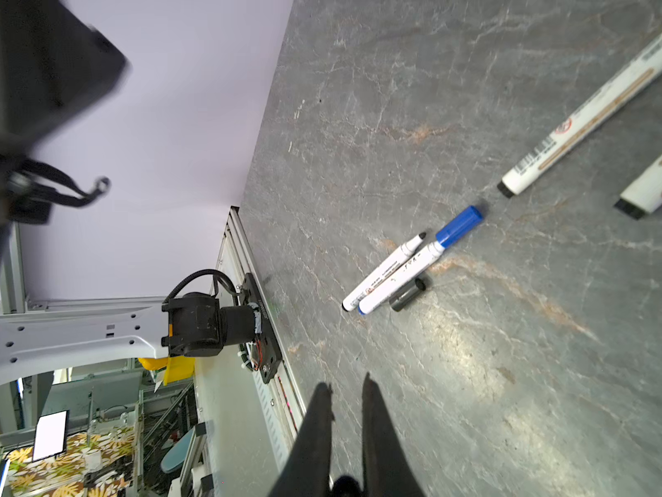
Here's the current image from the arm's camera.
further back: the spot at pixel [199, 394] or the spot at pixel [603, 465]:
spot at pixel [199, 394]
more distant of the spot at pixel [591, 464] / the spot at pixel [167, 156]:
spot at pixel [167, 156]
range to the spot at pixel [254, 85] (centimetres):
56.5
the spot at pixel [432, 371] camera range (centimetres):
22.7
distance from camera to the spot at pixel [530, 480] (centimetres):
16.8
